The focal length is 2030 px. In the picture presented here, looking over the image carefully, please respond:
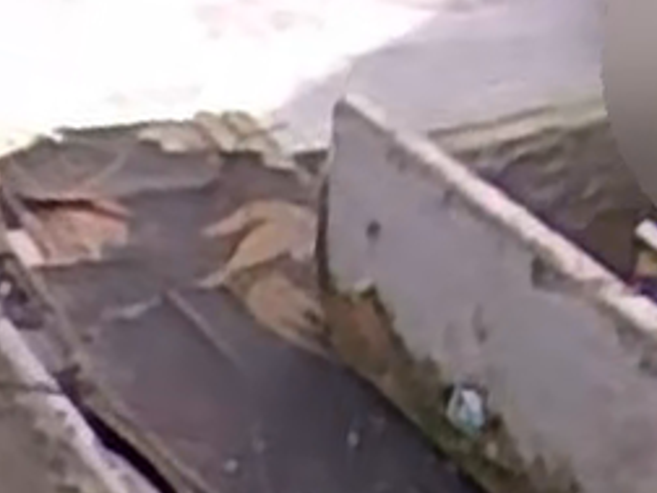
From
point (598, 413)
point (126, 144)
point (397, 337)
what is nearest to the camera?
point (598, 413)

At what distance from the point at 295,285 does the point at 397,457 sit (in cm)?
13.3

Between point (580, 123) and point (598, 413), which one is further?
point (580, 123)

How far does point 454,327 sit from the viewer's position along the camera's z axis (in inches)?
38.19

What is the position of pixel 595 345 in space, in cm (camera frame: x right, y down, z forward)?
(11.7, 4.3, 88.4)

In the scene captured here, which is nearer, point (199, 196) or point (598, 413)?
point (598, 413)

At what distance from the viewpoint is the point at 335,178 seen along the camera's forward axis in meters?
1.04

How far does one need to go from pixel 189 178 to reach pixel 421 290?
0.22m

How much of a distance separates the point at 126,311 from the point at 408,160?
6.86 inches

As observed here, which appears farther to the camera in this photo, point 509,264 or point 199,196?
point 199,196

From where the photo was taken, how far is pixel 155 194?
1.13 metres

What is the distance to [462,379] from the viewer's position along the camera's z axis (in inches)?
38.89

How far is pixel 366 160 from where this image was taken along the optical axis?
3.319 ft

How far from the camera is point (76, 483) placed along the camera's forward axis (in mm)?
947

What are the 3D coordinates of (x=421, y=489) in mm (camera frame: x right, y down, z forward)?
(46, 121, 1005)

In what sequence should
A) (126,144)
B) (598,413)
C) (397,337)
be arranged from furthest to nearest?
(126,144), (397,337), (598,413)

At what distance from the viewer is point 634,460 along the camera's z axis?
2.876ft

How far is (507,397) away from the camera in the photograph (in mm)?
957

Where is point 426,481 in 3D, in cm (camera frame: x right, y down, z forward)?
(4.9, 11.7, 100.9)

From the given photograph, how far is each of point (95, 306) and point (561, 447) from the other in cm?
26.7

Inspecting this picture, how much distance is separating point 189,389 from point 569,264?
0.24 metres

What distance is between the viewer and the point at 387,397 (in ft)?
3.38

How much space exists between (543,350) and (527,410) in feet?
0.12
